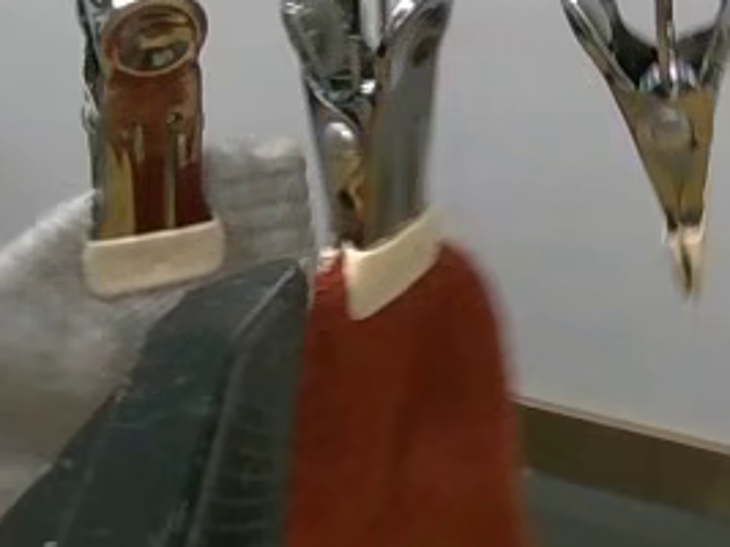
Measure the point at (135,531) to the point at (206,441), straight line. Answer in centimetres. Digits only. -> 0.8
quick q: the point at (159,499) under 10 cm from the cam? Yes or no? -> yes
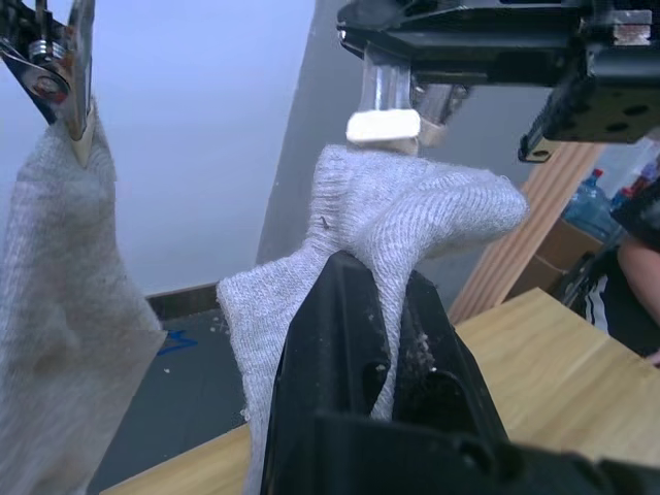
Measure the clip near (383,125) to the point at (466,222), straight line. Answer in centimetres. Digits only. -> 5.9
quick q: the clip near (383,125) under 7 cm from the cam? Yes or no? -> no
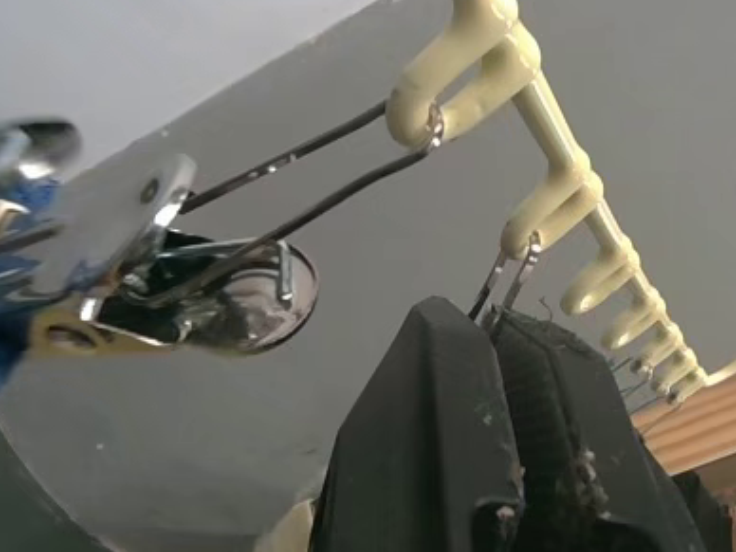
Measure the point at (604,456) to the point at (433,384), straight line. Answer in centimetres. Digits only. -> 1.7
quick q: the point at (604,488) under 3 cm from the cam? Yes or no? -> no
